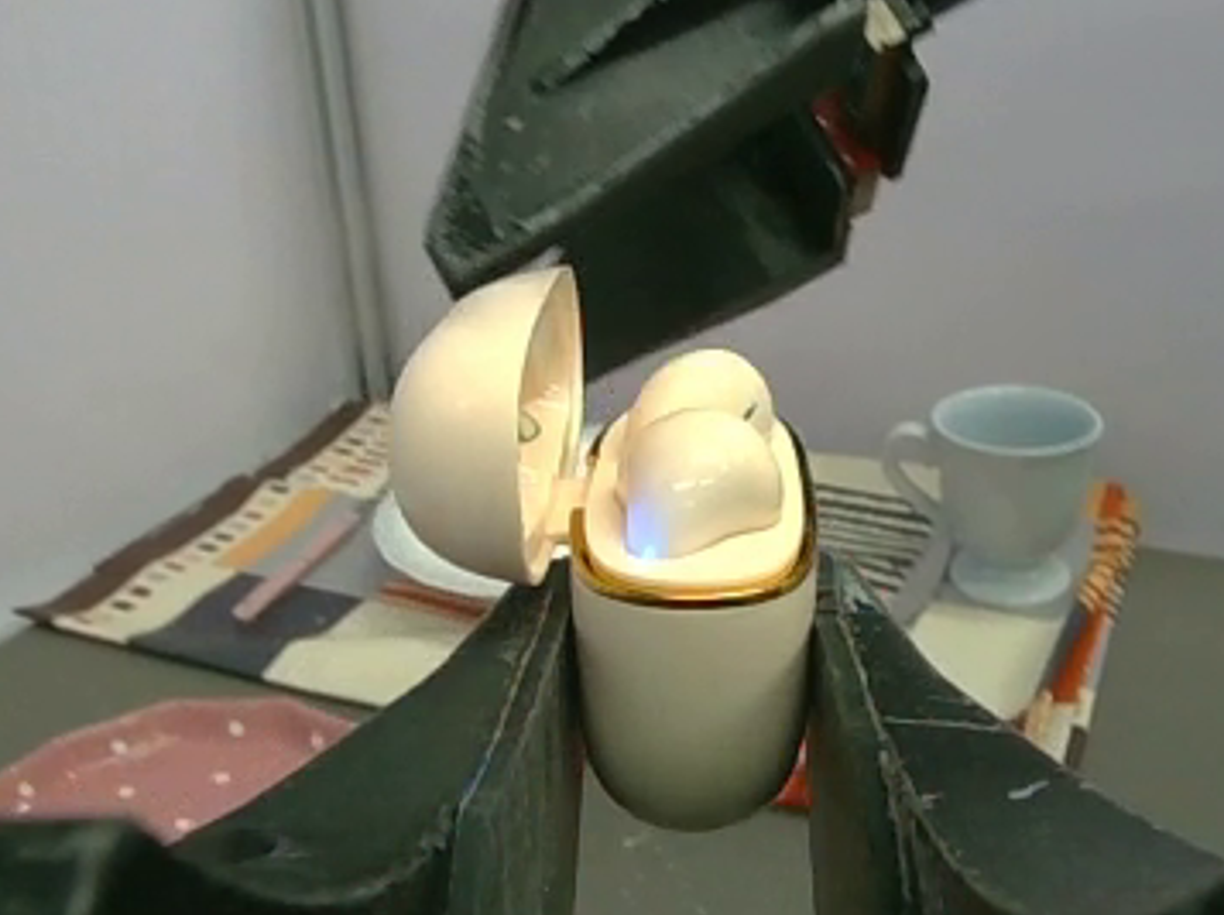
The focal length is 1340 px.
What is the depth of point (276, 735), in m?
0.612
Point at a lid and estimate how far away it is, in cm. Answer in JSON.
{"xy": [488, 395], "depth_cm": 11.4}
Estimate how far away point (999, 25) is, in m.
0.745
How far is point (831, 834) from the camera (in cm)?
10.6
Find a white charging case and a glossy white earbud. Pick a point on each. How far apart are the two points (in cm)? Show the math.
White charging case: at (687, 642), depth ≈ 11.4 cm
Glossy white earbud: at (704, 481), depth ≈ 11.6 cm
Difference in the image plane ≈ 1.4 cm
Depth difference = 11.6 - 11.4 = 0.2 cm
Distance = sqrt(difference in the image plane^2 + depth difference^2) = sqrt(1.4^2 + 0.2^2) = 1.4 cm
